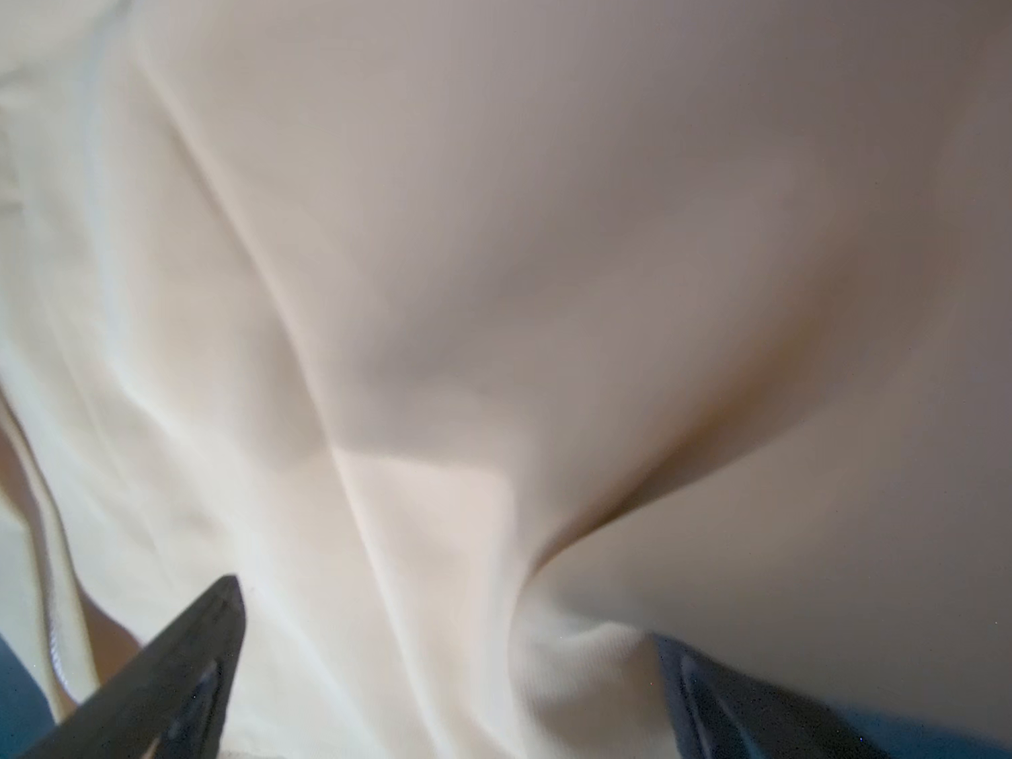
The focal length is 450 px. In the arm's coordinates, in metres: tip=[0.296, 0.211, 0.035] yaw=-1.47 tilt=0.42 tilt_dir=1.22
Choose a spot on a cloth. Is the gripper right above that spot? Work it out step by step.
Cloth: at (452, 281)
Spot straight below the gripper: (471, 531)
Error right in the picture ≈ -0.003 m
Error up in the picture ≈ 0.060 m
Picture right, in the arm's axes = (cos(yaw), sin(yaw)) = (cos(-1.47), sin(-1.47)) = (0.101, -0.995)
Picture up, in the arm's axes = (-sin(yaw), cos(yaw)) = (0.995, 0.101)
Move = error right * picture right + error up * picture up = -0.003 * (0.101, -0.995) + 0.060 * (0.995, 0.101) = (0.059, 0.009) m
New position = tip + move = (0.296, 0.211) + (0.059, 0.009) = (0.355, 0.220) m
Distance to move = sqrt(0.059^2 + 0.009^2) = 0.060 m
Lined up (within 0.02 m)? 0.060 >= 0.02, so no
